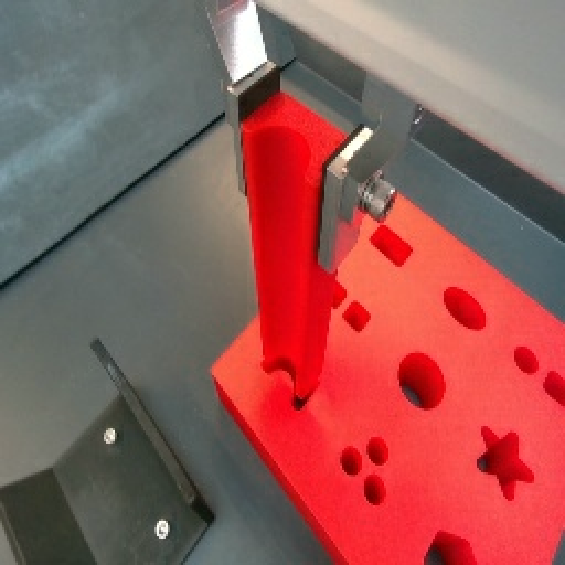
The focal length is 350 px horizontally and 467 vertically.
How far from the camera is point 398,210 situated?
0.33 metres

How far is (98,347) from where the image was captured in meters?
0.25

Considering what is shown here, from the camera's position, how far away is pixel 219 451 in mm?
289

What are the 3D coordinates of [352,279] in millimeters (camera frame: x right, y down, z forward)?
(66, -2, 302)

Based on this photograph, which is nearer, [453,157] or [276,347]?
[276,347]

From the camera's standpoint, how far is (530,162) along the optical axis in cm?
6.3

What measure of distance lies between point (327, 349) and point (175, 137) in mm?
301

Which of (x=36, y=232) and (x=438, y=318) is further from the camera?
(x=36, y=232)

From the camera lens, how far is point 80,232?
1.298 feet

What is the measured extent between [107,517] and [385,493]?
207 mm

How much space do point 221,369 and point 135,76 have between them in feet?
1.04

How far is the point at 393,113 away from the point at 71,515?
304mm

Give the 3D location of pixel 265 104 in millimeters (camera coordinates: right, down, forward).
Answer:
(-4, -50, 130)

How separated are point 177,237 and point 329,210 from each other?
302mm

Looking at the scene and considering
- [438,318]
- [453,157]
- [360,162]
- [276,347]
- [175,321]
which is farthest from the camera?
[453,157]

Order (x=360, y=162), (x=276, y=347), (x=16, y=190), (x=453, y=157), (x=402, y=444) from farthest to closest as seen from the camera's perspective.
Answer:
(x=453, y=157)
(x=16, y=190)
(x=402, y=444)
(x=276, y=347)
(x=360, y=162)

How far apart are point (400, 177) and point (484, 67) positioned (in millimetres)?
388

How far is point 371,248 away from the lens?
0.32 meters

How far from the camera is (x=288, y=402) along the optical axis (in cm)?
25.5

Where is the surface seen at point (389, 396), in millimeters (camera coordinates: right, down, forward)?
(85, 64, 257)

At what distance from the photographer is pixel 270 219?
0.15 meters

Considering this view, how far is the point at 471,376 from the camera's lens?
0.861 feet
